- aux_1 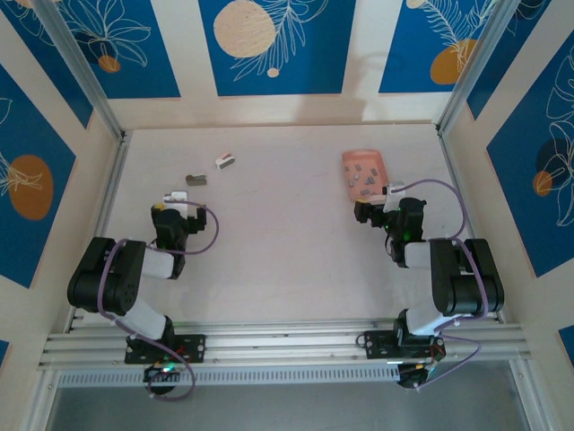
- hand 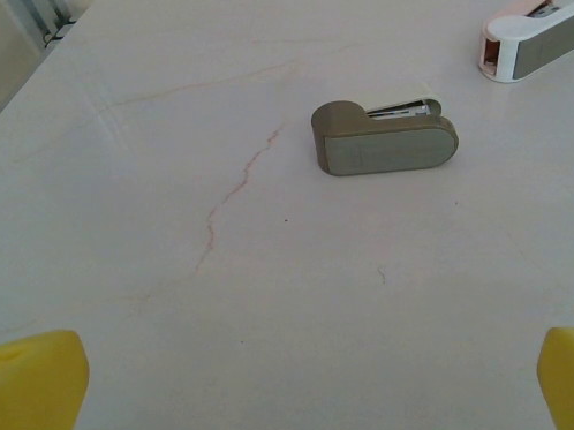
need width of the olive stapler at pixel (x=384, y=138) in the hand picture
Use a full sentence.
A grasp on the olive stapler at pixel (x=384, y=138) in the hand picture requires a jaw opening of about 31 mm.
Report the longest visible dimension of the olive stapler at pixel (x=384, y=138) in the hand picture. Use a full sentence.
The span of the olive stapler at pixel (x=384, y=138) in the hand picture along its longest direction is 63 mm.
